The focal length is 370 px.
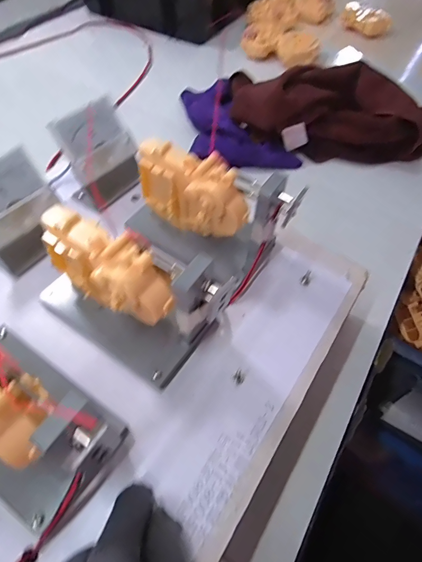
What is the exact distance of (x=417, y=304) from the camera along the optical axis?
511mm

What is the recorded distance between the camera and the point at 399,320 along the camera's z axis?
20.63 inches

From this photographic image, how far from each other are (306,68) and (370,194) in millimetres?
188

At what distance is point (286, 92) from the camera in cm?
47.2

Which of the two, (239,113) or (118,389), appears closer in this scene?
(118,389)

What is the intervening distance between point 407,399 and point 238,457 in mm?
401

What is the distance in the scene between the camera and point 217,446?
238mm

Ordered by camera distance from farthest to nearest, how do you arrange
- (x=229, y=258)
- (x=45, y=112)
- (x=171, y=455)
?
(x=45, y=112), (x=229, y=258), (x=171, y=455)

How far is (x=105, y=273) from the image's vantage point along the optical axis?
8.65 inches

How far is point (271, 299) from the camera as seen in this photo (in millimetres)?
301

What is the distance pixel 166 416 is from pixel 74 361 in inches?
3.00

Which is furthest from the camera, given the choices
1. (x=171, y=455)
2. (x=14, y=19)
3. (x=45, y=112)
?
(x=14, y=19)

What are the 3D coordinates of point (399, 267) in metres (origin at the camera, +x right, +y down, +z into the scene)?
(0.216, -0.016, 0.417)

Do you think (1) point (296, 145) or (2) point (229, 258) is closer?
(2) point (229, 258)

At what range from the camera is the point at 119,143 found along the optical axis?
0.337 m

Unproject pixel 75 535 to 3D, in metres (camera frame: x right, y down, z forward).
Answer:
(-0.074, 0.139, 0.208)

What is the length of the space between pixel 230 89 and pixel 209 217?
38.2cm

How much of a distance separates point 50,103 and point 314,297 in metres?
0.534

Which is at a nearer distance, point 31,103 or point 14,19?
point 31,103

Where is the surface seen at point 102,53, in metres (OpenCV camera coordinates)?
(-0.198, -0.418, 0.658)

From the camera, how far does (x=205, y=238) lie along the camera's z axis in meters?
0.320

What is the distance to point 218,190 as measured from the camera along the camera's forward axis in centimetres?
26.2

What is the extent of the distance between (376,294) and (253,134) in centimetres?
26.9
